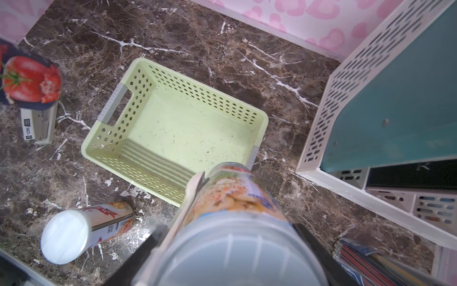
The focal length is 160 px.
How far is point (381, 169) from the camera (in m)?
0.259
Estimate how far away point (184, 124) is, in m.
0.385
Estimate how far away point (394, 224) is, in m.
0.343
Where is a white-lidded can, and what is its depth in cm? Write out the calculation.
Pixel: (78, 228)
Edge pixels: (75, 209), (95, 245)
Size in the image = sqrt((95 - 75)^2 + (245 - 209)^2) = 41 px
Actual size ≈ 5.9 cm
Distance = focal length * actual size / size in the image = 160 * 5.9 / 41 = 23.0 cm
